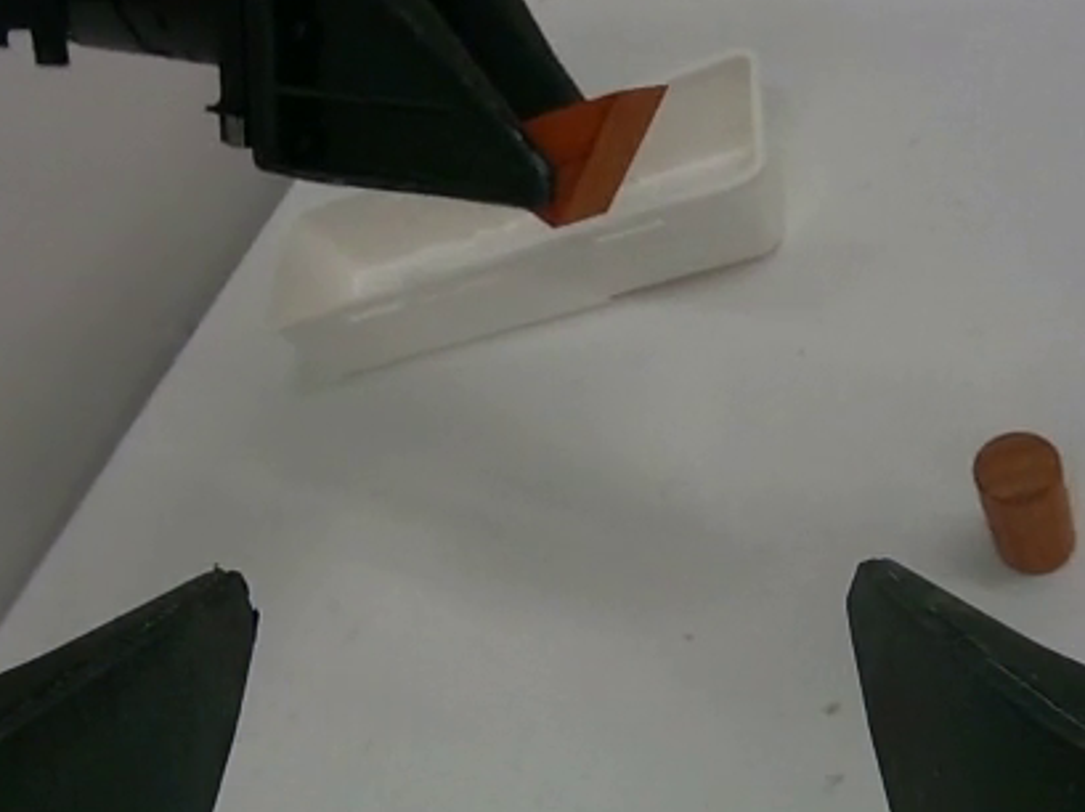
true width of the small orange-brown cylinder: 3 cm
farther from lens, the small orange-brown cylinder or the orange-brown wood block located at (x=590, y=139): the small orange-brown cylinder
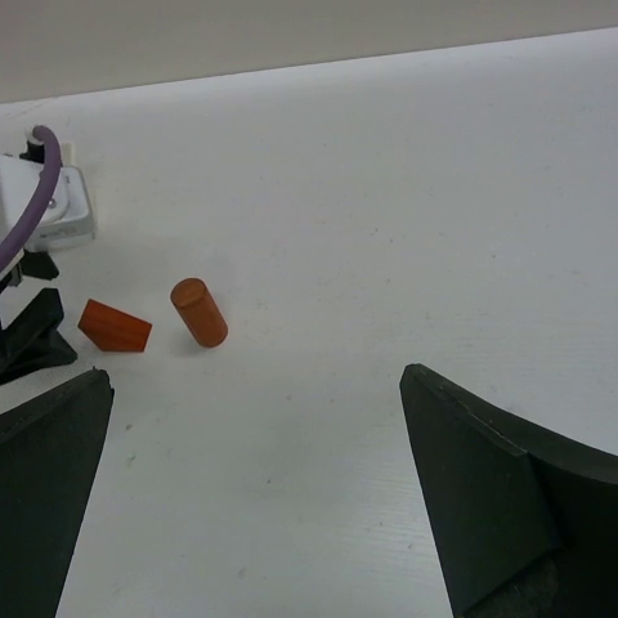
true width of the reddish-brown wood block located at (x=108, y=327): 4 cm
